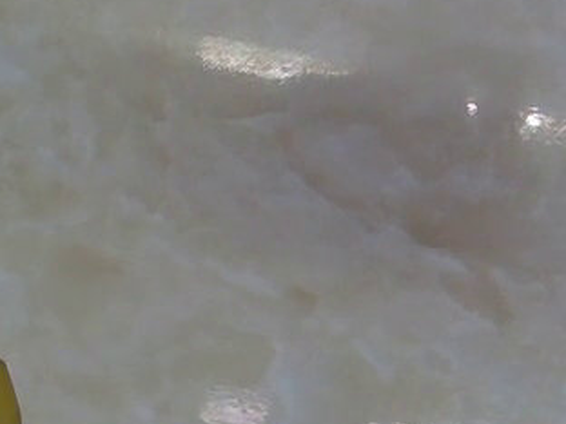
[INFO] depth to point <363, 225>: 10.0 in
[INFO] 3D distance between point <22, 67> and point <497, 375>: 8.0 in
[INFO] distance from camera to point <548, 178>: 9.4 in
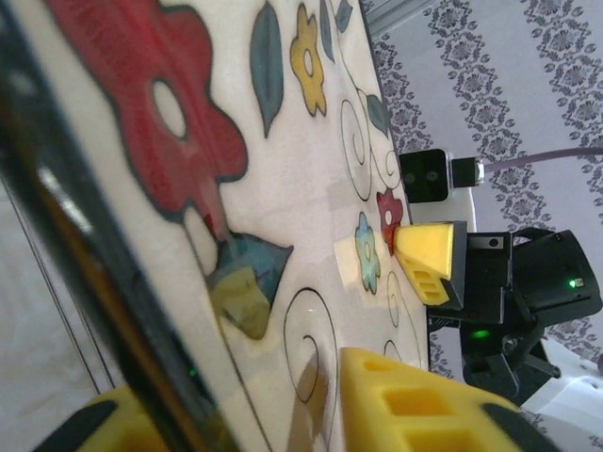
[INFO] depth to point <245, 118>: 3.0 in
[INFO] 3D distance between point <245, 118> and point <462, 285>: 8.0 in
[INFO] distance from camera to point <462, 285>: 9.1 in
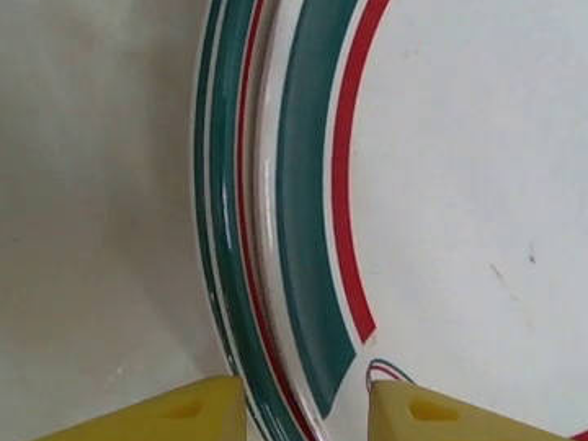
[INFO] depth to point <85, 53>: 4.5 in
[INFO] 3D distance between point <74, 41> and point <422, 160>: 3.0 in
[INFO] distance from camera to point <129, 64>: 4.7 in
